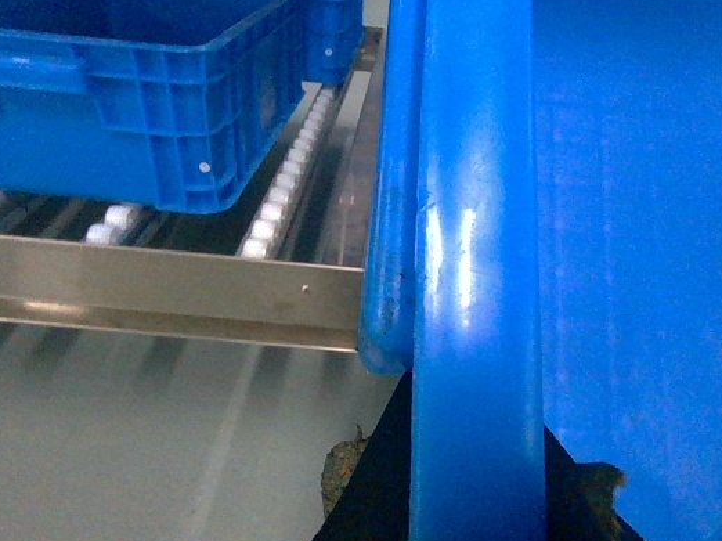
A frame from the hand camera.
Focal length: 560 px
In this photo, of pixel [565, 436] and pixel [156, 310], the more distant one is pixel [156, 310].
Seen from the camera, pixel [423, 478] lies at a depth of 64 millimetres.
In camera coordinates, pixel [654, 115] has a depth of 247 millimetres.
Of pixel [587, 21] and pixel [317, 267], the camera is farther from pixel [317, 267].
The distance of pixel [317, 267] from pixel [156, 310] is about 162 millimetres.
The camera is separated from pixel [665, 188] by 235 millimetres.
